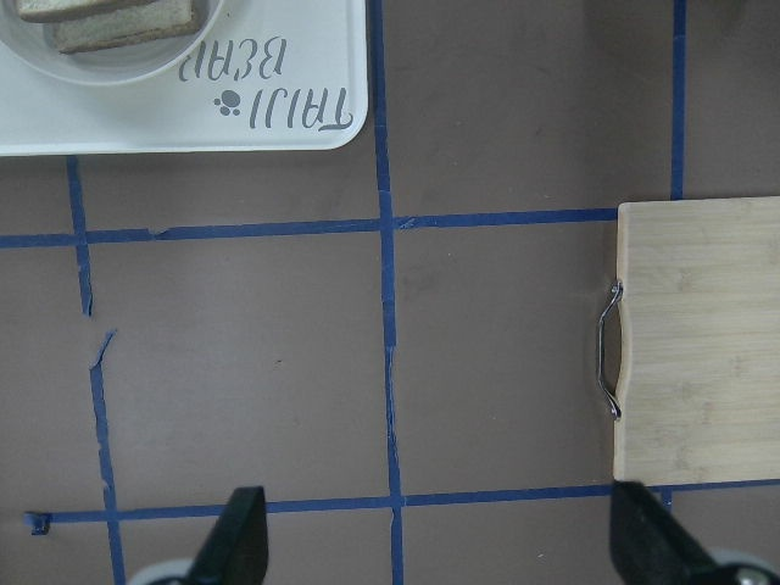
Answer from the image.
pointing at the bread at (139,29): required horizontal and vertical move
19.7 cm to the left, 22.0 cm up.
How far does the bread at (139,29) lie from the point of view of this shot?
41.2 cm.
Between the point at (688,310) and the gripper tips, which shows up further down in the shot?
The gripper tips.
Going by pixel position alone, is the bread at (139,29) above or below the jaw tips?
Above.
